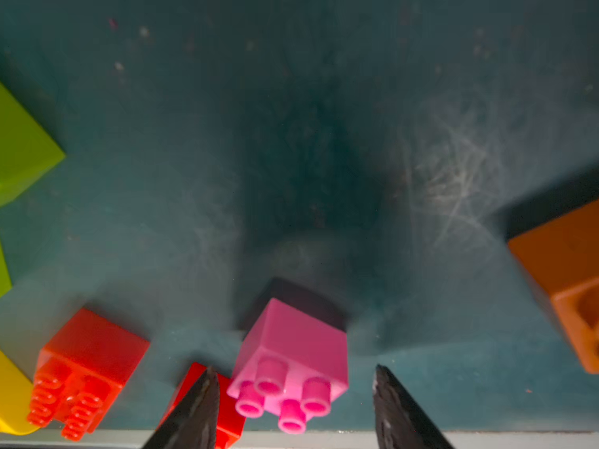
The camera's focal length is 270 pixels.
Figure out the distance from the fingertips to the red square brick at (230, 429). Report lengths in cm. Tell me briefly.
The gap is 3.8 centimeters.
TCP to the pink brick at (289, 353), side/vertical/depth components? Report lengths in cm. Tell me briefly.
It needs 0.0 centimeters to the right, 2.2 centimeters up and 0.6 centimeters back.
